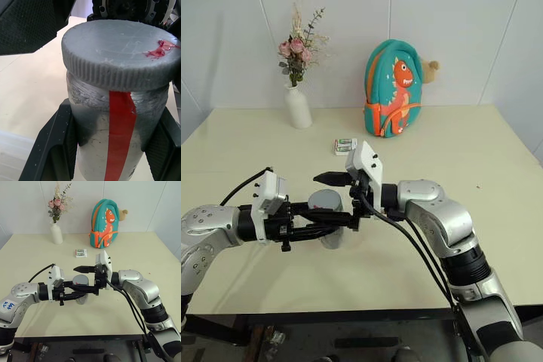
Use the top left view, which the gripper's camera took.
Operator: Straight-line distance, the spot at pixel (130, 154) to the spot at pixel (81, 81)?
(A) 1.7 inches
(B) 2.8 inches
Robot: A
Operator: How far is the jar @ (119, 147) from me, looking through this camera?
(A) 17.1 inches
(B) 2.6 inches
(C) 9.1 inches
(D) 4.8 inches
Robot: B
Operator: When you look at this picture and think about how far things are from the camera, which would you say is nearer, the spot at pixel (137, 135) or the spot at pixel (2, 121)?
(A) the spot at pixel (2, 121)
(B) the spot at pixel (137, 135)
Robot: B
